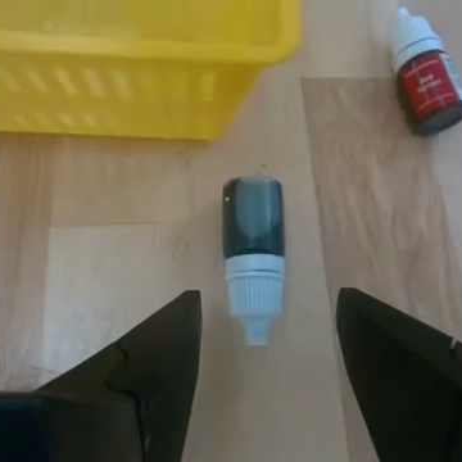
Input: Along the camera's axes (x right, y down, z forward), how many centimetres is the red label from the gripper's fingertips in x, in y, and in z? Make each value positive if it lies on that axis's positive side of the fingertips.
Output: (5.6, -7.0, 3.2)
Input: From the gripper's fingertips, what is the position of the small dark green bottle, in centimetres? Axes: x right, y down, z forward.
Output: (-0.5, -1.5, 1.0)
